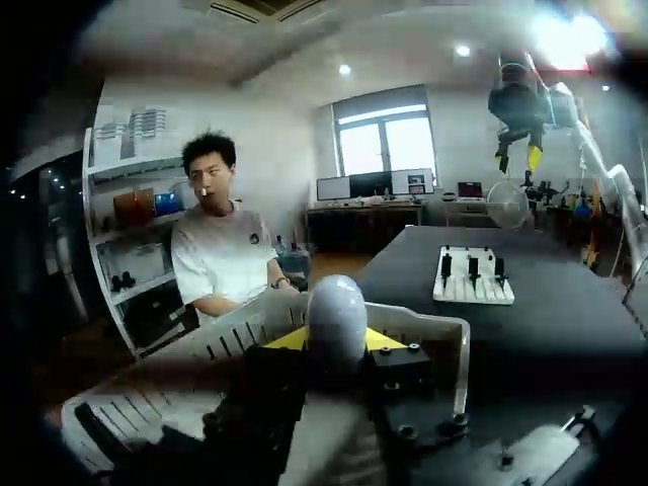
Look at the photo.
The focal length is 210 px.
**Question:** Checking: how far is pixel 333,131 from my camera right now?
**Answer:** 3.21 m

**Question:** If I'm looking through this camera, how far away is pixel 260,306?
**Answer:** 0.26 m

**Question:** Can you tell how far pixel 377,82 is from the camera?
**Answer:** 2.30 m

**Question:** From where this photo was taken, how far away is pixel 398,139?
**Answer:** 2.84 m

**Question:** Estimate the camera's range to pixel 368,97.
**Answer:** 2.76 m

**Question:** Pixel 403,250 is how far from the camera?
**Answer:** 0.62 m

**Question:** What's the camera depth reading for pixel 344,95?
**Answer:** 2.73 m

